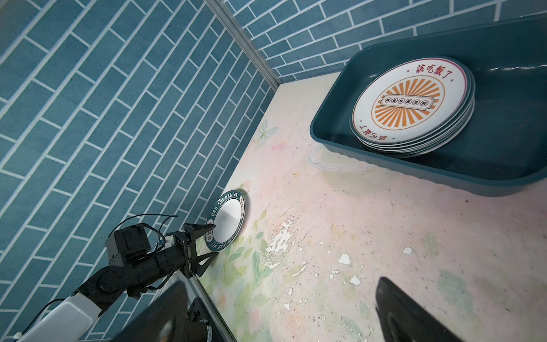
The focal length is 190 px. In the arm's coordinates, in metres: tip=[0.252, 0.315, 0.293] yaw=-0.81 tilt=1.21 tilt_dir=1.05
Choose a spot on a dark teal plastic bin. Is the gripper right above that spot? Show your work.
Dark teal plastic bin: pixel (493, 159)
Where the gripper would land: (393, 316)
Error right in the image ≈ 0.194 m
Error up in the image ≈ 0.170 m
Image right, in the arm's axes = (cos(yaw), sin(yaw)) = (cos(-0.81), sin(-0.81)) = (0.689, -0.724)
Image up, in the arm's axes = (-sin(yaw), cos(yaw)) = (0.724, 0.689)
Move = error right · image right + error up · image up = 0.194 · (0.689, -0.724) + 0.170 · (0.724, 0.689) = (0.257, -0.023) m
New position = tip + move = (0.252, 0.315) + (0.257, -0.023) = (0.509, 0.292) m
Length of the move = √(0.257² + (-0.023)²) = 0.258 m
Lined up (within 0.02 m)? 0.258 ≥ 0.02, so no
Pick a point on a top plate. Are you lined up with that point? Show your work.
Top plate: pixel (420, 91)
Where the gripper would land: (393, 316)
Error right in the image ≈ 0.158 m
Error up in the image ≈ 0.300 m
Image right, in the arm's axes = (cos(yaw), sin(yaw)) = (cos(-0.81), sin(-0.81)) = (0.689, -0.724)
Image up, in the arm's axes = (-sin(yaw), cos(yaw)) = (0.724, 0.689)
Move = error right · image right + error up · image up = 0.158 · (0.689, -0.724) + 0.300 · (0.724, 0.689) = (0.326, 0.092) m
New position = tip + move = (0.252, 0.315) + (0.326, 0.092) = (0.578, 0.407) m
Length of the move = √(0.326² + 0.092²) = 0.339 m
Lined up (within 0.02 m)? 0.339 ≥ 0.02, so no
